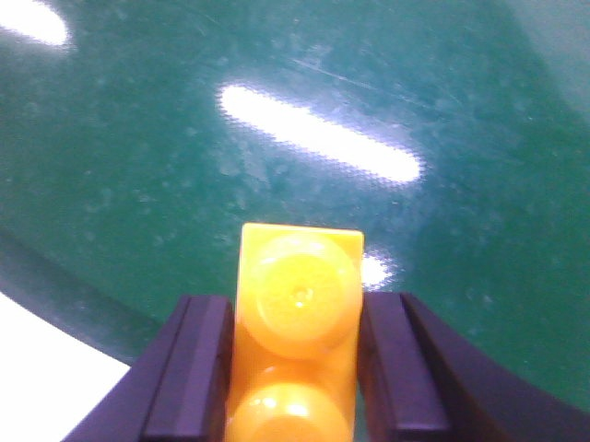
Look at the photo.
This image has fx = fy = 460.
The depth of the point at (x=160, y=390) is 8.2 centimeters.
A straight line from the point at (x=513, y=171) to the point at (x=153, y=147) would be 29.0 centimeters long.
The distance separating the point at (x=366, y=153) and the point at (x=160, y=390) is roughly 31.2 centimeters.
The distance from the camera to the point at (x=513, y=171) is 37.9 centimeters.
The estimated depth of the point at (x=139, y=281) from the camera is 30.7 centimeters.
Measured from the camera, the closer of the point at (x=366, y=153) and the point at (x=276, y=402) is the point at (x=276, y=402).
